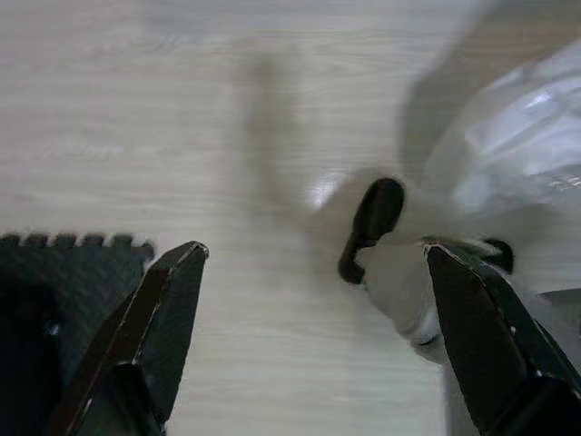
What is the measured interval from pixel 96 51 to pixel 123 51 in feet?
0.146

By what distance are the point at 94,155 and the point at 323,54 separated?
0.423 meters

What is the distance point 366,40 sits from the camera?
1.851ft

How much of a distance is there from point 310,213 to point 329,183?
0.059 meters

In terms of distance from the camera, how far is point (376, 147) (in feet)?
1.968

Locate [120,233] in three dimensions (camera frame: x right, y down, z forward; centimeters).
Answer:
(-31.0, 3.2, 65.7)

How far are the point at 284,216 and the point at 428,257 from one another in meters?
0.514

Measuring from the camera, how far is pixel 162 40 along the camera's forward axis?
1.925 feet

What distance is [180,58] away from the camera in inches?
23.28

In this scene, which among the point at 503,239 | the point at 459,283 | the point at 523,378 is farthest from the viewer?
the point at 503,239

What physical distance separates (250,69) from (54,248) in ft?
1.472

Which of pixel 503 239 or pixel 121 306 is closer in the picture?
pixel 121 306

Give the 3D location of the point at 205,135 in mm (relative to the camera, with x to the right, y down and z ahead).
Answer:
(-146, -133, 610)

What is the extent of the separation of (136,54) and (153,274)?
0.629 meters

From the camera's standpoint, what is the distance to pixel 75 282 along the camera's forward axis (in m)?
0.636

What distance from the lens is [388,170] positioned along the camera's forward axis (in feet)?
1.993

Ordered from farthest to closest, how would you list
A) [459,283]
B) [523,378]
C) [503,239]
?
1. [503,239]
2. [459,283]
3. [523,378]

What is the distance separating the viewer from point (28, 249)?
24.78 inches

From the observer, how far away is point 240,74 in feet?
1.916

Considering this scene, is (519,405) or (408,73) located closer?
(519,405)

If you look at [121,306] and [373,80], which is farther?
[373,80]

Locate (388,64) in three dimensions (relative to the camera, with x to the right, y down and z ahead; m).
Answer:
(0.147, -0.236, 0.572)

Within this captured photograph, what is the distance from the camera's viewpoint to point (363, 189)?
61.2cm
